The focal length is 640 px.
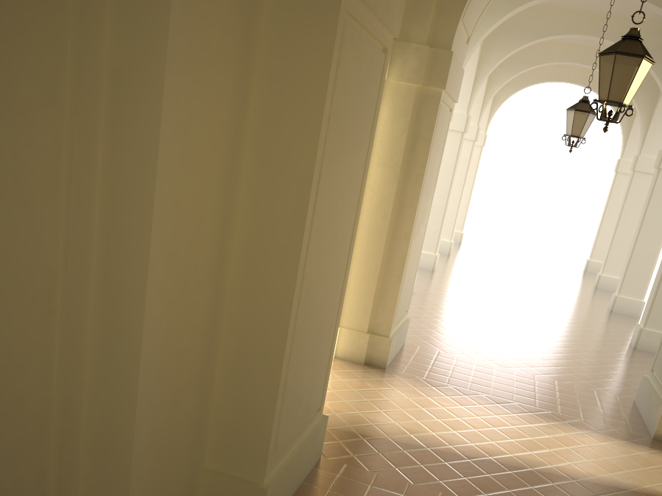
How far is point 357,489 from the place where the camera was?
5269 millimetres

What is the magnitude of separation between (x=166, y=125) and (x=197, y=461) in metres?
2.30

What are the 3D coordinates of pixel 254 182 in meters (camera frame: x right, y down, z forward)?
(-0.47, -0.39, 4.11)

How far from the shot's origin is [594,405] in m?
8.61

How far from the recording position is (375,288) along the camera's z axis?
8525 mm

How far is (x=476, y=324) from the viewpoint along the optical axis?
1213cm

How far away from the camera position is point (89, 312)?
132 inches

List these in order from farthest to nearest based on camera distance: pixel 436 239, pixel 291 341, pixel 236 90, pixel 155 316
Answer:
pixel 436 239 → pixel 291 341 → pixel 236 90 → pixel 155 316

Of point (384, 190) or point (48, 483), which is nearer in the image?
point (48, 483)

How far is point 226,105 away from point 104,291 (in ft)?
4.01

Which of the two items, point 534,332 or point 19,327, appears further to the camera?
point 534,332

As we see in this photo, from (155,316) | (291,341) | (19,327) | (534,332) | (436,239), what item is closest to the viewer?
(19,327)

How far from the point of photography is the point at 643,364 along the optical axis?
1140 centimetres

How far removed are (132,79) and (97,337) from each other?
1.28 metres

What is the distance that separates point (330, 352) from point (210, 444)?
1.44 m

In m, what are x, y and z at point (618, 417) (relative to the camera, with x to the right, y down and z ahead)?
(3.86, 2.24, 8.30)

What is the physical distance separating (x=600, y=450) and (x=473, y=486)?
225 centimetres

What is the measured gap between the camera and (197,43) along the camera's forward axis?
3.34 m

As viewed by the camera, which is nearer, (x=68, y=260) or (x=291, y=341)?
(x=68, y=260)

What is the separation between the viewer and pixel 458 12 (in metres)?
8.02

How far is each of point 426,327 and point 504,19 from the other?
6124 mm

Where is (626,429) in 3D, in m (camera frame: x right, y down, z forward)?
(3.78, 2.29, 7.89)

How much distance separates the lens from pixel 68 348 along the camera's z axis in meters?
3.23
